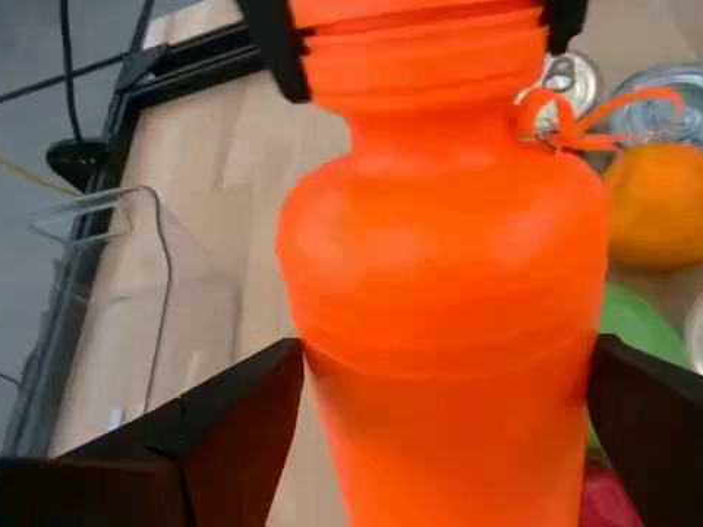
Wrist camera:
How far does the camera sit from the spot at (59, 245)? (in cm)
43.4 cm, roughly.
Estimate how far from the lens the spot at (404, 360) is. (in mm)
About 83 mm from the camera.
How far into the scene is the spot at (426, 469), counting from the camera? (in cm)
The depth is 9.6 cm.
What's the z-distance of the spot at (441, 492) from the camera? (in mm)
Around 98 mm.
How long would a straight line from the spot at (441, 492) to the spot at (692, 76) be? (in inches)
approx 12.5 in
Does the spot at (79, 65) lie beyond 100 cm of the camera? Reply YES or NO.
YES.
